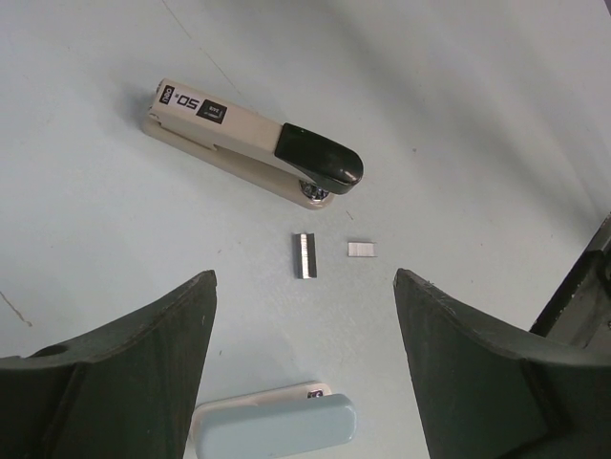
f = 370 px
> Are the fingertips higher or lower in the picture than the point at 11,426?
Higher.
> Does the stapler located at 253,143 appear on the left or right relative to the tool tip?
Left.
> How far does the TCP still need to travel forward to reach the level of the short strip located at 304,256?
94 mm.
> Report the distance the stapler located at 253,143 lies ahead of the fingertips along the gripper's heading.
116 mm.
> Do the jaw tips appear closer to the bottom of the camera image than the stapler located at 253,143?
Yes.
